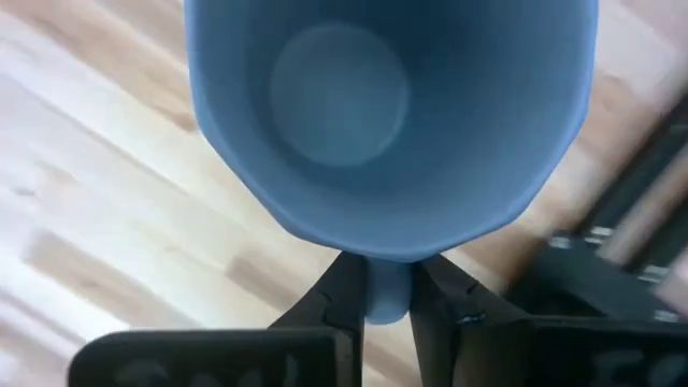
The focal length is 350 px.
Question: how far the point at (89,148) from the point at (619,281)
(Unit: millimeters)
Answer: 434 mm

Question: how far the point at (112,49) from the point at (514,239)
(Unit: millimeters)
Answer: 356 mm

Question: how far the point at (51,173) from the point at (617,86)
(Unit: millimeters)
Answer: 462 mm

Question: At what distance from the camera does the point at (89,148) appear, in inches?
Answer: 11.1 in

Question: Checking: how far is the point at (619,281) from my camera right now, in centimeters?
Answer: 26.5 cm

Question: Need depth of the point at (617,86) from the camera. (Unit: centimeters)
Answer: 26.7 cm

